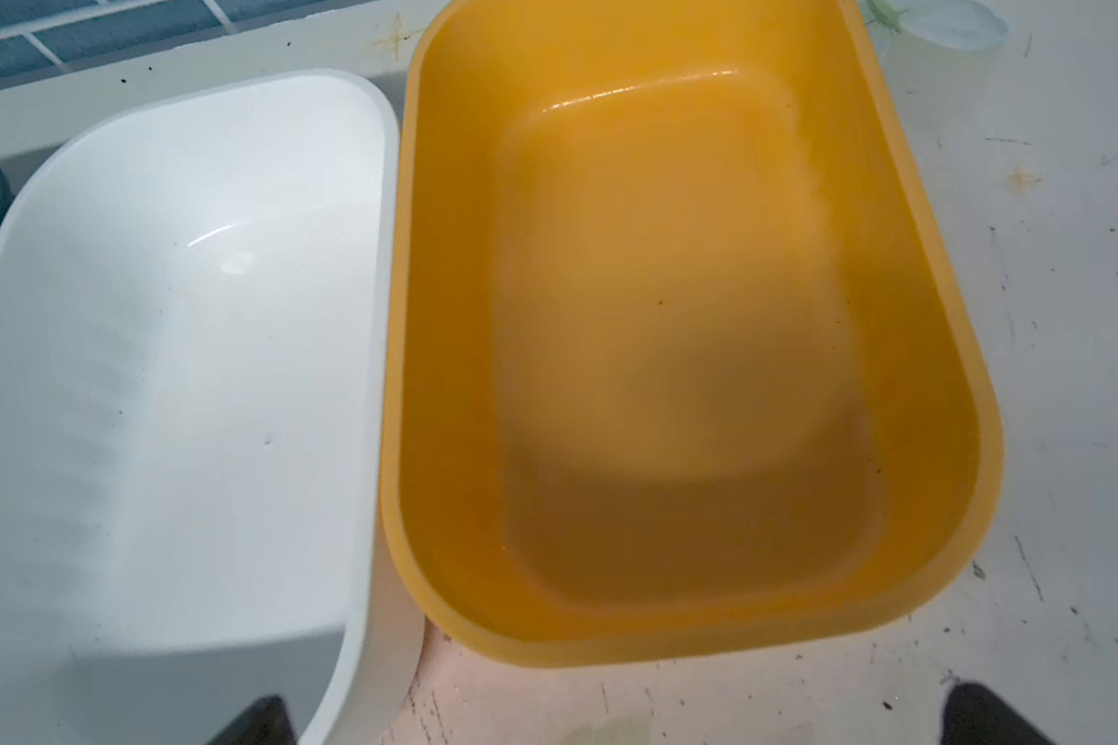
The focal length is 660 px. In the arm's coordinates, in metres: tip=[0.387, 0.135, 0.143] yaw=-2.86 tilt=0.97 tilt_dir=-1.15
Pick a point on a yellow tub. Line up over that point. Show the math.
Yellow tub: at (694, 456)
Spot straight below the gripper: (683, 716)
Error right in the picture ≈ 0.010 m
Error up in the picture ≈ 0.076 m
Picture right, in the arm's axes = (cos(yaw), sin(yaw)) = (cos(-2.86), sin(-2.86)) = (-0.961, -0.278)
Picture up, in the arm's axes = (-sin(yaw), cos(yaw)) = (0.278, -0.961)
Move = error right * picture right + error up * picture up = 0.010 * (-0.961, -0.278) + 0.076 * (0.278, -0.961) = (0.012, -0.076) m
Goal = tip + move = (0.387, 0.135) + (0.012, -0.076) = (0.399, 0.059) m
Distance to move = sqrt(0.012^2 + (-0.076)^2) = 0.077 m
Lined up to begin with (within 0.02 m)? 0.077 >= 0.02, so no
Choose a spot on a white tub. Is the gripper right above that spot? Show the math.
White tub: at (130, 566)
Spot straight below the gripper: (683, 716)
Error right in the picture ≈ -0.211 m
Error up in the picture ≈ 0.049 m
Picture right, in the arm's axes = (cos(yaw), sin(yaw)) = (cos(-2.86), sin(-2.86)) = (-0.961, -0.278)
Picture up, in the arm's axes = (-sin(yaw), cos(yaw)) = (0.278, -0.961)
Move = error right * picture right + error up * picture up = -0.211 * (-0.961, -0.278) + 0.049 * (0.278, -0.961) = (0.216, 0.012) m
Goal = tip + move = (0.387, 0.135) + (0.216, 0.012) = (0.603, 0.147) m
Distance to move = sqrt(0.216^2 + 0.012^2) = 0.216 m
Lined up (within 0.02 m)? 0.216 >= 0.02, so no
